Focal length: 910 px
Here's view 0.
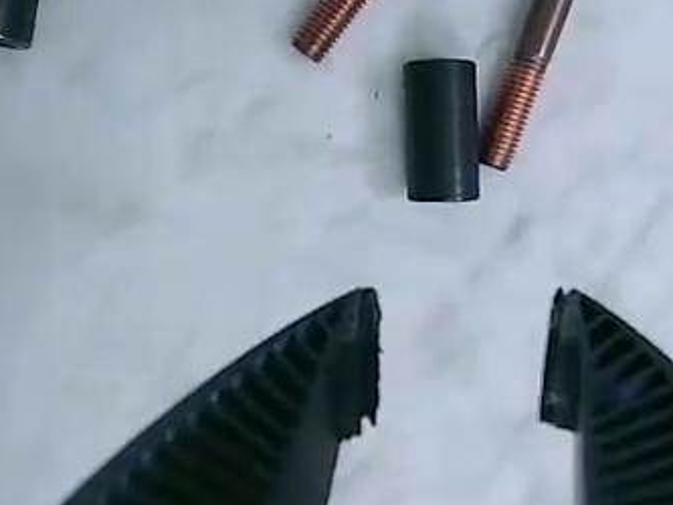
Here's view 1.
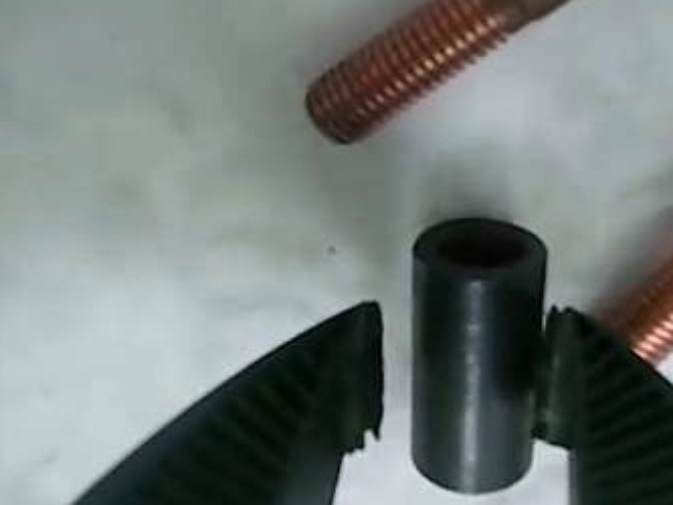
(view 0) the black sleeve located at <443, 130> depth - 220 mm
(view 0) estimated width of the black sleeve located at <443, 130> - 19 mm
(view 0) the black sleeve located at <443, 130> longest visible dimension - 34 mm
